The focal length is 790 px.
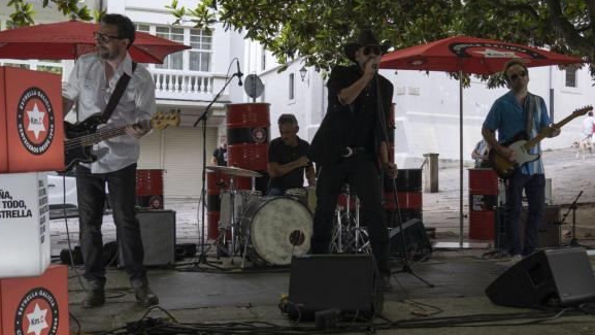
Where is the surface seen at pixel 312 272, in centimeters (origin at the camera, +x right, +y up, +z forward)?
(10, -65, 488)

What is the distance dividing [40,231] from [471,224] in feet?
29.0

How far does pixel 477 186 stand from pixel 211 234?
3789 mm

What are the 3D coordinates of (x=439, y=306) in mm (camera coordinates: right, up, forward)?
(1010, -988, 5633)

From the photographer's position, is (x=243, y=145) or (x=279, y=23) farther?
(x=279, y=23)

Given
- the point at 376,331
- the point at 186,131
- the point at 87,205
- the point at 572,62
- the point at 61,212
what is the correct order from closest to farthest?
the point at 376,331
the point at 87,205
the point at 572,62
the point at 61,212
the point at 186,131

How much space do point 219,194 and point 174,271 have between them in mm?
3041

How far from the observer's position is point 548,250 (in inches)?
203

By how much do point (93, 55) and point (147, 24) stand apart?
26.9 metres

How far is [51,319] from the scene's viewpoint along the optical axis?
3.52 m

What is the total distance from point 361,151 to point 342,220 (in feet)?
9.87

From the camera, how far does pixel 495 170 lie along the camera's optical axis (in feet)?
26.7

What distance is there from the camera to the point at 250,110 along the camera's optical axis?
10469 millimetres

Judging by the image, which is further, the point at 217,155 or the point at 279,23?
the point at 217,155

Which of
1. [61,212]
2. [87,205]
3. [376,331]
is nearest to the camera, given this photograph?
[376,331]

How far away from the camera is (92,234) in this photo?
5684 millimetres

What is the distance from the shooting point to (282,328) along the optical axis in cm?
475

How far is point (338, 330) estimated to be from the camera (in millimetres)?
4697

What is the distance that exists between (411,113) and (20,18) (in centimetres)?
2168

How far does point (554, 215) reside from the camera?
9.27 meters

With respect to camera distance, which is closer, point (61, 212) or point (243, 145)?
point (243, 145)

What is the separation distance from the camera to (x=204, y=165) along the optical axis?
27.8ft

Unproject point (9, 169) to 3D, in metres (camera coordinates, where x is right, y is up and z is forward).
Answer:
(-1.19, -0.01, 3.29)
